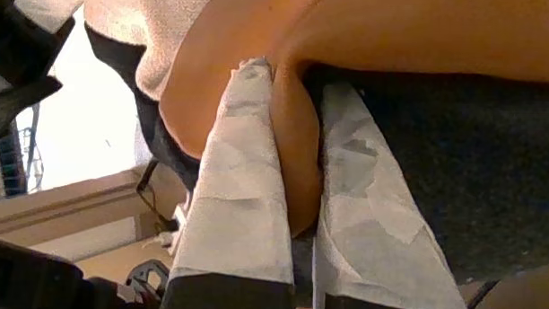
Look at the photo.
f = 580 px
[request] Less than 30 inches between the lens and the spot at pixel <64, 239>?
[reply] nope
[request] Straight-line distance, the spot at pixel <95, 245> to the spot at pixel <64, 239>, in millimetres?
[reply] 96 millimetres
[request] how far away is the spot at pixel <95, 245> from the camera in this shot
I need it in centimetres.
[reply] 165.3 centimetres
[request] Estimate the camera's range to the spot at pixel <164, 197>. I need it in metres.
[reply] 1.686 metres
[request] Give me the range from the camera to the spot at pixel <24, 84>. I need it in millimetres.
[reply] 320 millimetres
